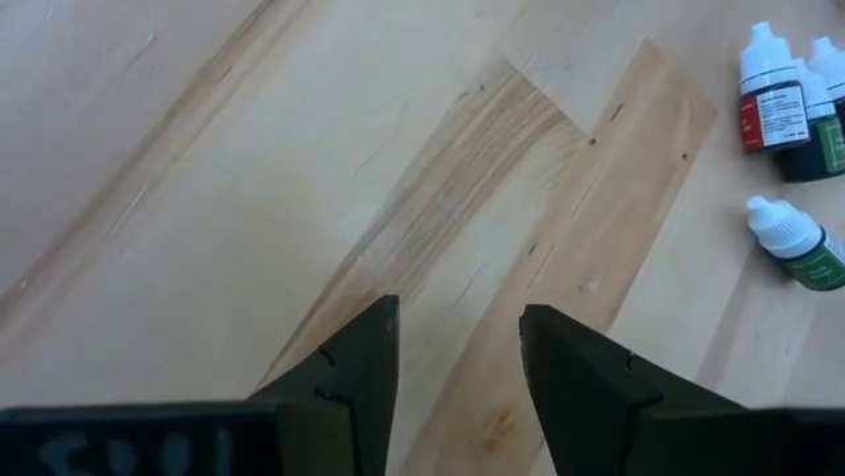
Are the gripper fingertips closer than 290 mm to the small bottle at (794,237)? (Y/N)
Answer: Y
